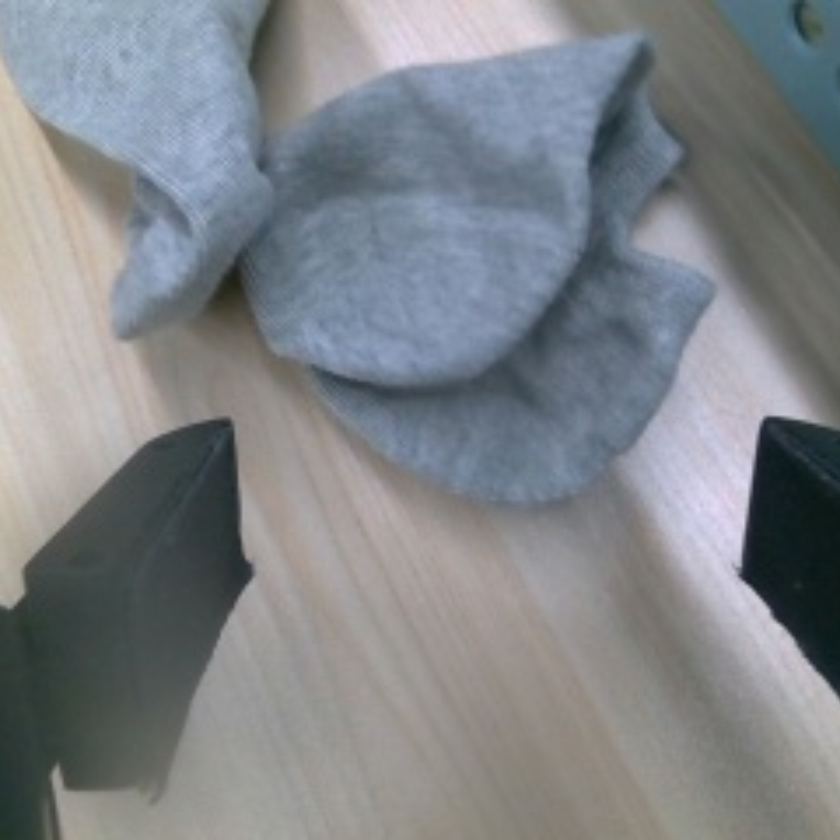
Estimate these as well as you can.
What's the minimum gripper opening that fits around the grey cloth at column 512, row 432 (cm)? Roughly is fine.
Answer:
6 cm
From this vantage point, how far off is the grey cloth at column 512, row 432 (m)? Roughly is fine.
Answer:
0.14 m
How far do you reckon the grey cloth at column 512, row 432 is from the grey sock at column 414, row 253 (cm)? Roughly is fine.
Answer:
4 cm
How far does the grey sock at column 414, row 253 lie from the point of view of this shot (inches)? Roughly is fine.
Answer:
6 in
